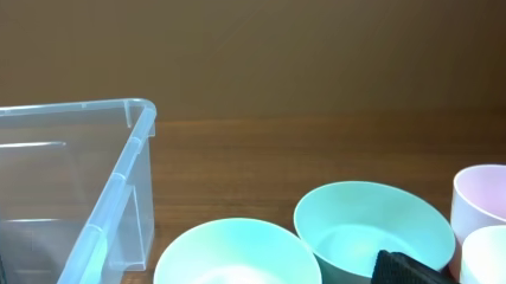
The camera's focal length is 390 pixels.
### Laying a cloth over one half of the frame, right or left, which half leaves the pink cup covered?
Right

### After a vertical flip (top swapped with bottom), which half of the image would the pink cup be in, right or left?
Right

